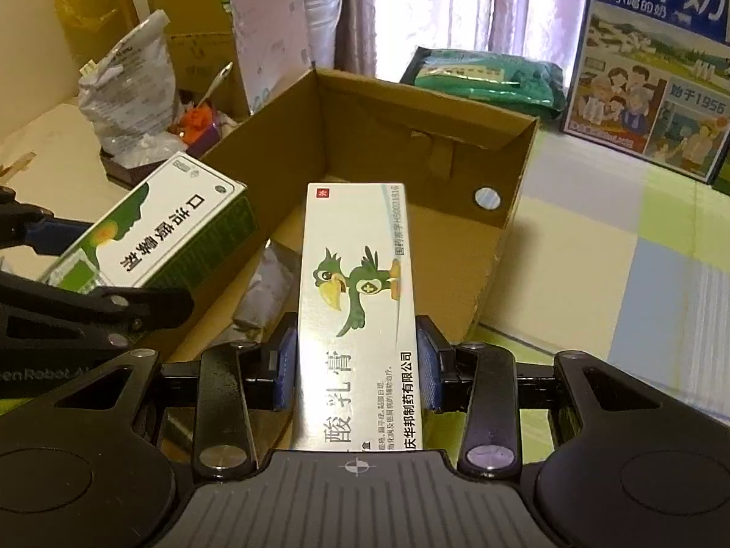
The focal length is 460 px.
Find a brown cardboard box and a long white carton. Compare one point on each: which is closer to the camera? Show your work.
Brown cardboard box: pixel (338, 124), depth ≈ 44.4 cm
Long white carton: pixel (358, 357), depth ≈ 12.5 cm
Comparison: 12.5 < 44.4
Closer to the camera: long white carton
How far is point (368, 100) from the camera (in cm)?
40.7
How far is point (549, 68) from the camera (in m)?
0.59
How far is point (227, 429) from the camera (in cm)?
6.5
